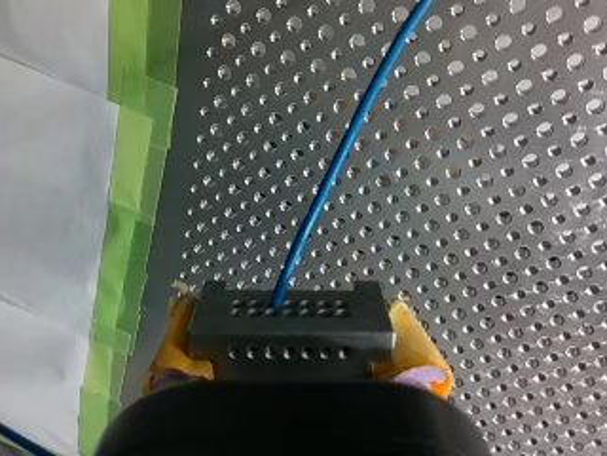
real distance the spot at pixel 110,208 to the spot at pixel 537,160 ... 31 cm
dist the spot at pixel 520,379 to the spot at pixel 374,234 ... 16 cm
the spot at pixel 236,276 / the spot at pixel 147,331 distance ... 11 cm
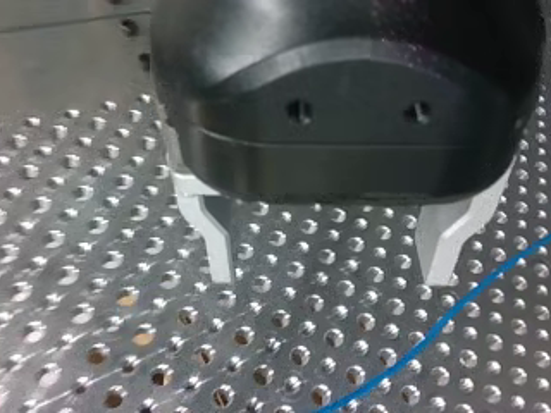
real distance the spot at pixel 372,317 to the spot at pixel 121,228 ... 13 cm
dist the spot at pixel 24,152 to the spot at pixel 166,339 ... 12 cm
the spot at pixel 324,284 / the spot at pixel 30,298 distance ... 14 cm
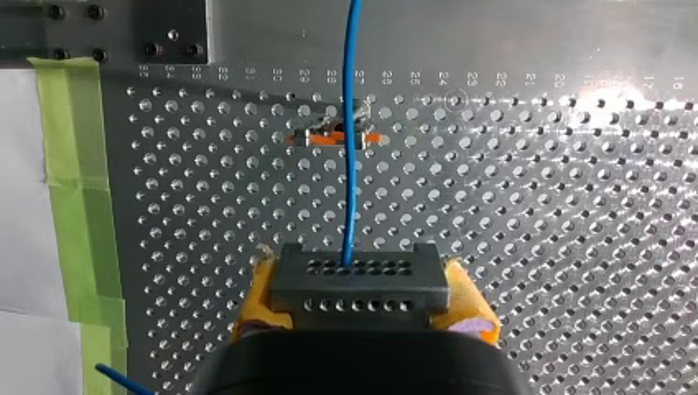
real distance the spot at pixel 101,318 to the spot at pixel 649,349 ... 45 cm
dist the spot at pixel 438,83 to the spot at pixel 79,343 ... 37 cm
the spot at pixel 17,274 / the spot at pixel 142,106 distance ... 19 cm
